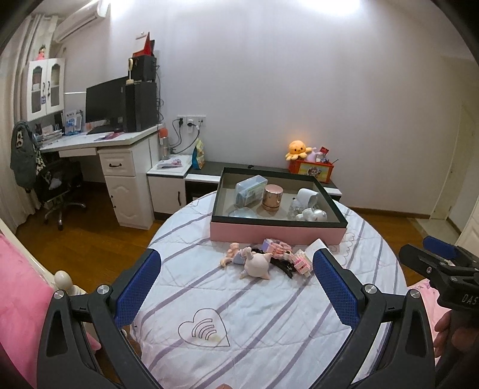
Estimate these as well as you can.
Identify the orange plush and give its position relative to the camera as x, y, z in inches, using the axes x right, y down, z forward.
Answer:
(18.8, -13.9, 51.4)
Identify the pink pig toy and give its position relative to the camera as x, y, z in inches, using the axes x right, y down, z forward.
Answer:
(1.5, 4.2, 10.8)
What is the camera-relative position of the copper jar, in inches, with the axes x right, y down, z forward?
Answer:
(3.5, 0.1, 16.9)
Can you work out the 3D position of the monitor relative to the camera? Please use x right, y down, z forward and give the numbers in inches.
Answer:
(-44.3, -32.3, 45.3)
